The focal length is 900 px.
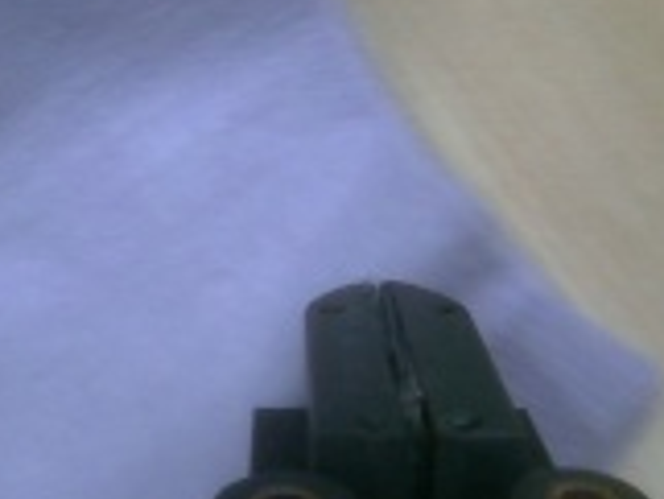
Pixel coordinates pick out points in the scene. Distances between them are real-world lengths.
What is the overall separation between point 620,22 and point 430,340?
78 mm

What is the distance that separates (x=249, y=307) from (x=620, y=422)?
0.153 feet

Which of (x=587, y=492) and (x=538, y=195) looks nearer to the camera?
(x=587, y=492)

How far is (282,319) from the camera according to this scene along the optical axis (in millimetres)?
102

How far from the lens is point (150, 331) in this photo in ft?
0.341

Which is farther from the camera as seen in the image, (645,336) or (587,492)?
(645,336)

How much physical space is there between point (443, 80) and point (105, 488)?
7.7cm

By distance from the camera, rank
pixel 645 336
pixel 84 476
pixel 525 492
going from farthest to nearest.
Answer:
pixel 645 336, pixel 84 476, pixel 525 492

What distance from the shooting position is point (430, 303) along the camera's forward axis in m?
0.092

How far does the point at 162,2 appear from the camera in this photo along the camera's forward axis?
0.124 metres

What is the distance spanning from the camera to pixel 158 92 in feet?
0.401

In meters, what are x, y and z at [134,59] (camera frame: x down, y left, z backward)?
(-0.026, 0.027, -0.123)

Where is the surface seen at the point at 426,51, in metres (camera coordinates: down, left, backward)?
(-0.030, -0.014, -0.139)

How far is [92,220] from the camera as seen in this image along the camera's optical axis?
0.113 metres

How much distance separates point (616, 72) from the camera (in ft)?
0.448

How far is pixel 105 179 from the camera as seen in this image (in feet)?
0.381

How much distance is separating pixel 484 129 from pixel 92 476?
7.4 cm

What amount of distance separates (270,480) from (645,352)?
6.8 centimetres

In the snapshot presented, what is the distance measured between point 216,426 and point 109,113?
4.7 cm

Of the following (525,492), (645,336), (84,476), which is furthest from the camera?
(645,336)

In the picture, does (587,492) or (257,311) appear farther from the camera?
(257,311)

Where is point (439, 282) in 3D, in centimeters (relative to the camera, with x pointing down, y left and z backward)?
(0.4, -1.2, -10.5)

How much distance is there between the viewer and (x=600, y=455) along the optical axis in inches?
4.12
